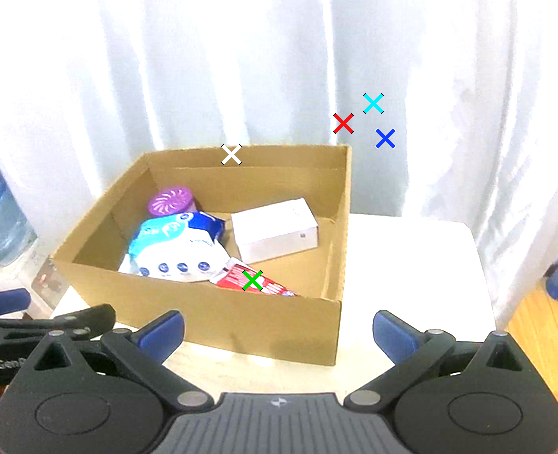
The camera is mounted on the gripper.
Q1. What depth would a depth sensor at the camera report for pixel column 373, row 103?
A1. about 42.8 cm

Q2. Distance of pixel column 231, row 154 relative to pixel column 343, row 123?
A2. about 22.3 cm

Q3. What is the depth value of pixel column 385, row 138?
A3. about 44.3 cm

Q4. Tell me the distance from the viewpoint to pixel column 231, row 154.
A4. about 37.2 cm

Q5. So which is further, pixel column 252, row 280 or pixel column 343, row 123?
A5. pixel column 343, row 123

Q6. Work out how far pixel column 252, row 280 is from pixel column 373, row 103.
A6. about 33.2 cm

